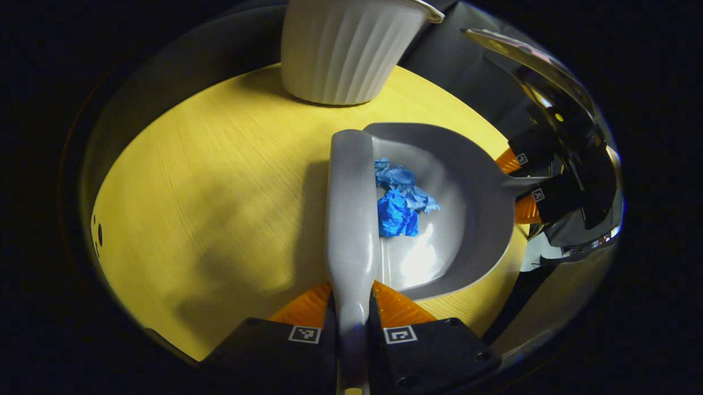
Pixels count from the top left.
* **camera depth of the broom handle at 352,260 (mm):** 95
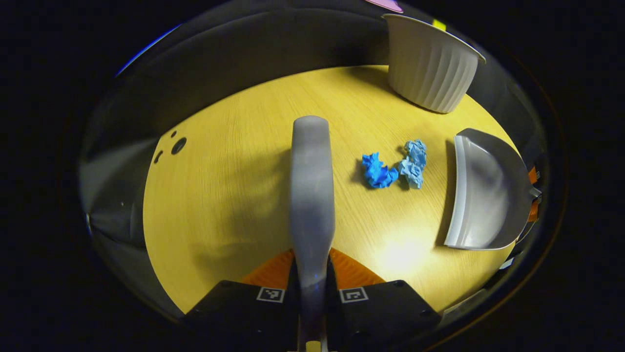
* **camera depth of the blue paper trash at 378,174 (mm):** 172
